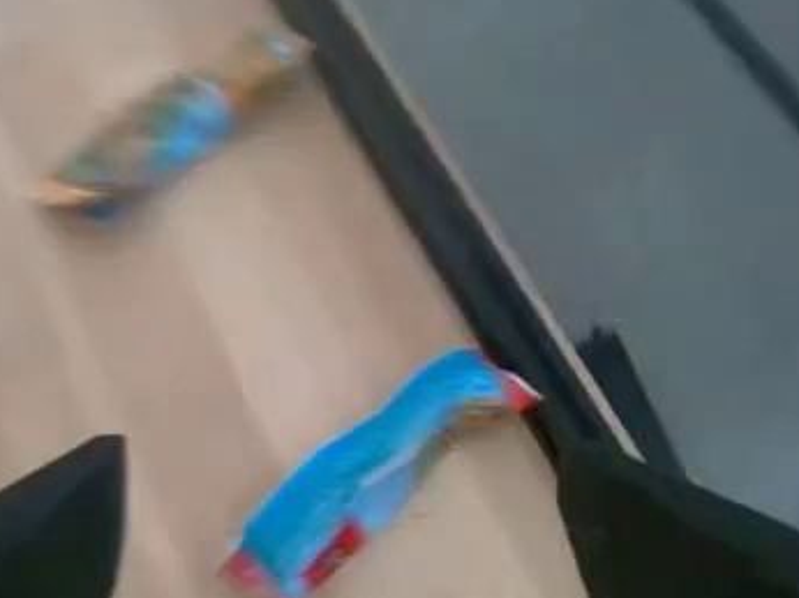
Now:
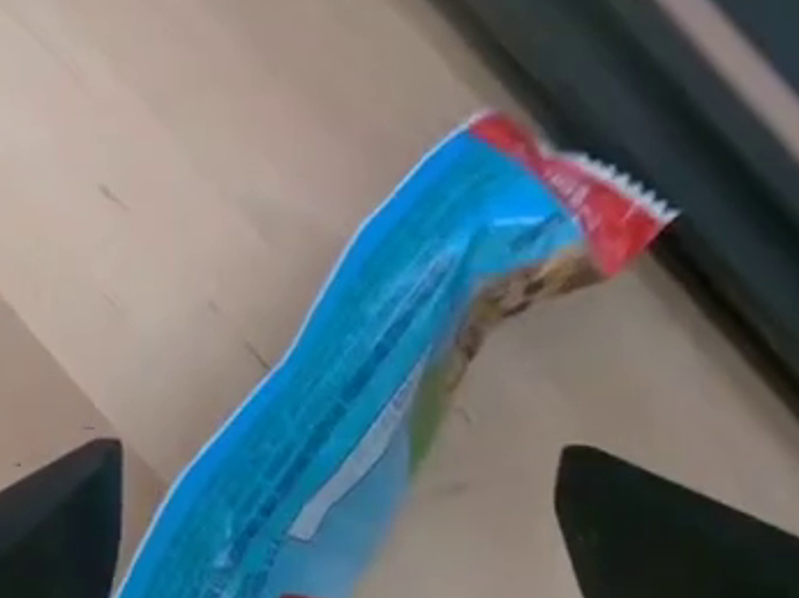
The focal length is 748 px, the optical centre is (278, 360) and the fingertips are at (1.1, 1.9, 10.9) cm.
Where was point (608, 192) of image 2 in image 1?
[515, 383]
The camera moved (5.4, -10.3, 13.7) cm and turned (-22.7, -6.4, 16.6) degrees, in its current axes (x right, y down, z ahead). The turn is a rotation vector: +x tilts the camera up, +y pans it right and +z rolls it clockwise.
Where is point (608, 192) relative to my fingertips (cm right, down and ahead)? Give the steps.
Match in image 1: (515, 383)
Lens distortion: small
Corrected for the turn = (515, 383) rotated by (22.7, 6.4, -16.6) degrees = (587, -24)
Shift in y = -24 - 192 = -216 px
Pixels from centre = -24 - 360 = -384 px
Depth = (focal length * move down - pixels from centre * move ahead) / shift = (748 * (-10.3) - (-384) * 13.7) / (-216) = (-7704.4 - (-5260.8)) / (-216) = -2443.6 / (-216) = 11.3 cm
Right of the camera = (x - centre x) * depth / focal length = (608 - 278) * 11.3 / 748 = 5.0 cm
Down from the camera = (y - centre y) * depth / focal length = (192 - 360) * 11.3 / 748 = -2.5 cm
From the fingertips = (right, down, depth) - fingertips = (5.0, -2.5, 11.3) - (1.1, 1.9, 10.9) = (3.9, -4.4, 0.4) cm
If I closed now, would that point be between the fingertips? no
